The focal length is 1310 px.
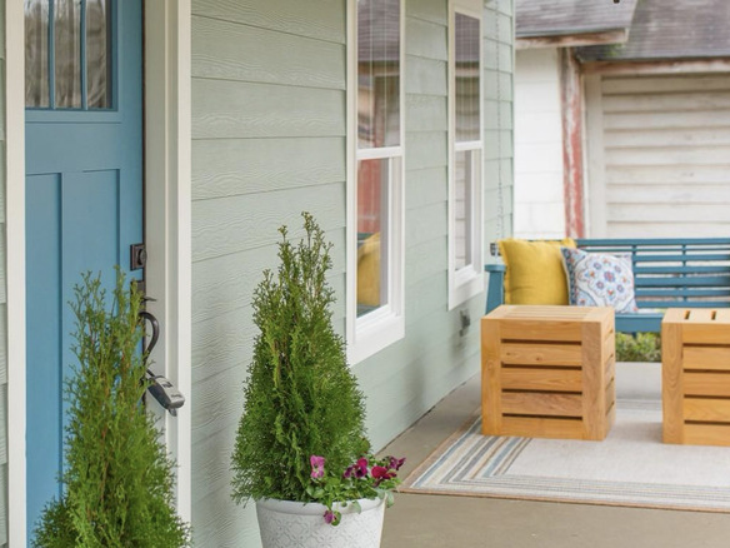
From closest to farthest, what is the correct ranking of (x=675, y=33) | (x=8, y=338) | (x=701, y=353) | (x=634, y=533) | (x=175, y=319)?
(x=8, y=338)
(x=175, y=319)
(x=634, y=533)
(x=701, y=353)
(x=675, y=33)

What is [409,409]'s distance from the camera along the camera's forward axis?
6504mm

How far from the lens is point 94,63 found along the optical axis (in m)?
3.39

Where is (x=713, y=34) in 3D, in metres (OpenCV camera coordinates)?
(2.70, -1.86, 10.06)

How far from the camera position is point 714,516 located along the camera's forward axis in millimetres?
4873

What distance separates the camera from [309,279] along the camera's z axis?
3942 millimetres

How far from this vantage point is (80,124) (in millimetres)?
3276

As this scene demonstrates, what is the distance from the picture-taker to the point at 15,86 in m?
2.79

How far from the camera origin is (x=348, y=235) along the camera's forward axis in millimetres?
5223

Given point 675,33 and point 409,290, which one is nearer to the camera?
point 409,290

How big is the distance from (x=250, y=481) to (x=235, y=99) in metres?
1.20

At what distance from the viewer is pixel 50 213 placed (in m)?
3.13

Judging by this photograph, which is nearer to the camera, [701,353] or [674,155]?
[701,353]

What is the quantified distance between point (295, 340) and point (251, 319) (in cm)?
51

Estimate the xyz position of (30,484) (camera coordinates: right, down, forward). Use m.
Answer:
(-0.79, 0.50, 3.10)

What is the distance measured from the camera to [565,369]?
6174 millimetres

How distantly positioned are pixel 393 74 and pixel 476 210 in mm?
2087

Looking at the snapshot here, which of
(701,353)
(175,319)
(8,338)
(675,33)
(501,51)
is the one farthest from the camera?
(675,33)

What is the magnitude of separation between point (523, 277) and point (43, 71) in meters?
4.84

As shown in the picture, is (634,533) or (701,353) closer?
(634,533)

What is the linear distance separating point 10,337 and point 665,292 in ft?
19.0

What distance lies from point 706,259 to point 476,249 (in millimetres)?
1419

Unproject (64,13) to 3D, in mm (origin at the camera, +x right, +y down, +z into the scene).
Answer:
(-733, -636, 3211)
